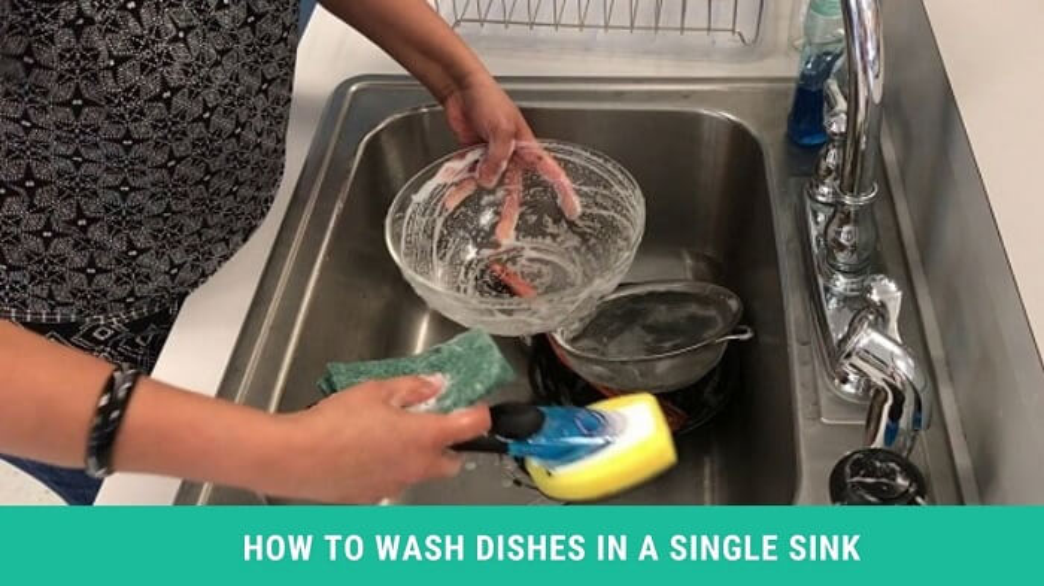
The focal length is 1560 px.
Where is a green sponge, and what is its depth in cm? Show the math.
Position in the image: (446, 360)
Endpoints: (319, 380), (510, 366)
Size in the image = sqrt((510 - 319)^2 + (380 - 366)^2) = 192 px
Actual size ≈ 15.0 cm
Depth = focal length * actual size / size in the image = 1560 * 15.0 / 192 = 121.9 cm
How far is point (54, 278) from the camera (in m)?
1.244
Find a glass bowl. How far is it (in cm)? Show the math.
Position in the image: (516, 236)
Endpoints: (391, 251), (645, 218)
Size in the image = sqrt((645 - 391)^2 + (251 - 218)^2) = 256 px
Actual size ≈ 22.0 cm
Depth = focal length * actual size / size in the image = 1560 * 22.0 / 256 = 134.1 cm
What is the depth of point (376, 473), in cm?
102.9
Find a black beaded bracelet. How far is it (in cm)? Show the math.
Position in the image: (108, 421)
Endpoints: (93, 476), (126, 367)
Size in the image = sqrt((126 - 93)^2 + (476 - 367)^2) = 114 px
Actual size ≈ 7.1 cm
Depth = focal length * actual size / size in the image = 1560 * 7.1 / 114 = 97.2 cm
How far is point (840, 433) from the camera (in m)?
1.110
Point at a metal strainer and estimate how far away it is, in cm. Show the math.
Position in the image: (653, 336)
Endpoints: (561, 357), (740, 316)
Size in the image = sqrt((740 - 561)^2 + (357 - 316)^2) = 184 px
Actual size ≈ 15.3 cm
Depth = focal length * actual size / size in the image = 1560 * 15.3 / 184 = 129.7 cm
